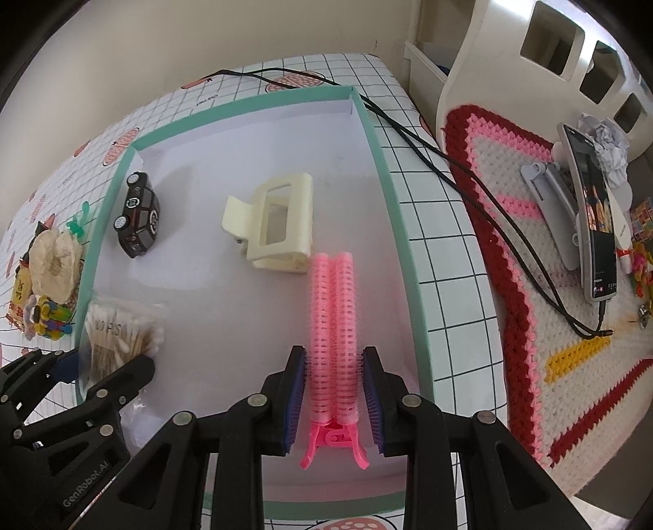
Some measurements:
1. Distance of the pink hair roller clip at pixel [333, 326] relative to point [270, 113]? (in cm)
20.0
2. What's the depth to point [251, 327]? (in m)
0.138
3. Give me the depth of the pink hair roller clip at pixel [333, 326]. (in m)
0.119
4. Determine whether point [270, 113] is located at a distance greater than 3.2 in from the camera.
yes
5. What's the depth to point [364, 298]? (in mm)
141
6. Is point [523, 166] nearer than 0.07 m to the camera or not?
no
